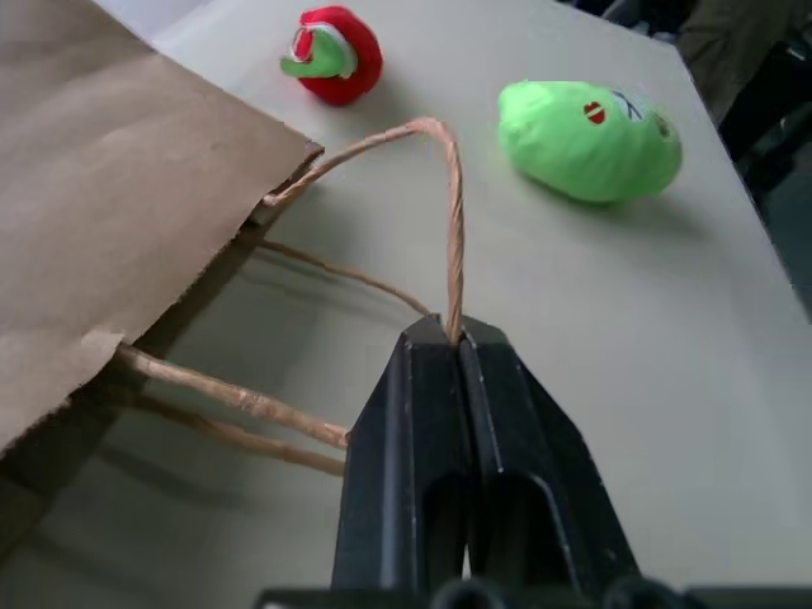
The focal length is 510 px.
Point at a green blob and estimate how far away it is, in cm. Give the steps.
Position in the image: (590, 138)
Edge pixels: (498, 140), (681, 144)
Size in the image = sqrt((681 - 498)^2 + (144 - 140)^2) = 183 px
Physical size ≈ 9.1 cm
Distance = focal length * physical size / size in the image = 510 * 9.1 / 183 = 25.4 cm
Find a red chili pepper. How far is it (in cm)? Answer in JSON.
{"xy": [335, 52], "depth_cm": 23.9}
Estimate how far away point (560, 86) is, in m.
0.254
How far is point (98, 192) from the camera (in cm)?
14.3
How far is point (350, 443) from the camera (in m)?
0.067
